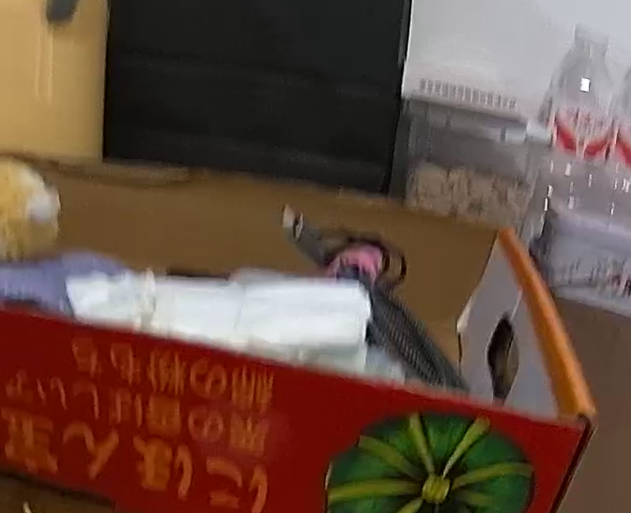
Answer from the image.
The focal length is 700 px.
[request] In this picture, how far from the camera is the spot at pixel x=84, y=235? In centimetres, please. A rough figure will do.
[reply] 43 cm
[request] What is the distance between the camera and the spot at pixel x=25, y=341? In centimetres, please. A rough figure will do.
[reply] 19 cm
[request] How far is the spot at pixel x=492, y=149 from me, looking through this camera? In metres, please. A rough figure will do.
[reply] 0.53 m
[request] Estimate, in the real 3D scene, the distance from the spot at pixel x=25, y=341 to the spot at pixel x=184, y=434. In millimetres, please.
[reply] 54 mm
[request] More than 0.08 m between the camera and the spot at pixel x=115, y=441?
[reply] yep
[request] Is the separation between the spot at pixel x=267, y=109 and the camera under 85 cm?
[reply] yep
